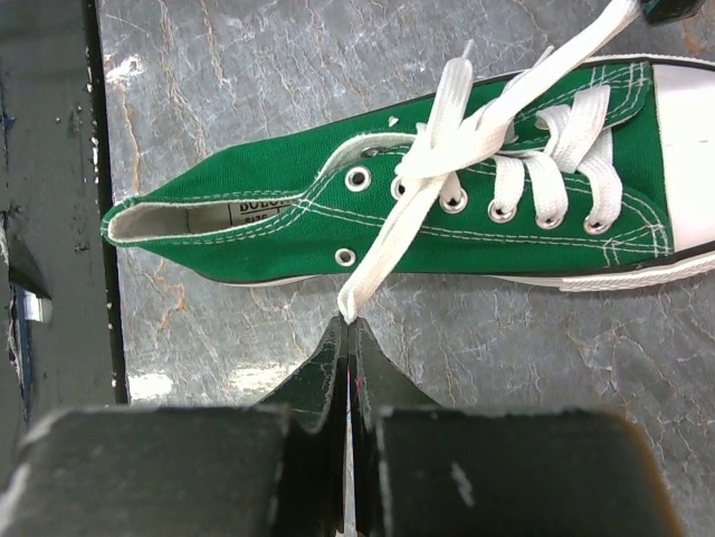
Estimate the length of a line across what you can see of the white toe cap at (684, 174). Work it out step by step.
Actual size: about 6.6 cm
Endpoints: (684, 67), (684, 248)
Size in the image = 248 - 67 = 181 px
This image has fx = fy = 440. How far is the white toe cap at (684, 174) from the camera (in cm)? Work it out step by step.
Distance = focal length * actual size / size in the image = 440 * 6.6 / 181 = 16.0 cm
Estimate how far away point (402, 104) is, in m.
0.189
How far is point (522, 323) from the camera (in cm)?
20.0
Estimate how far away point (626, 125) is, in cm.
15.5
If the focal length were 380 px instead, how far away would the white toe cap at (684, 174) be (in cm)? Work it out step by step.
Distance = focal length * actual size / size in the image = 380 * 6.6 / 181 = 13.9 cm
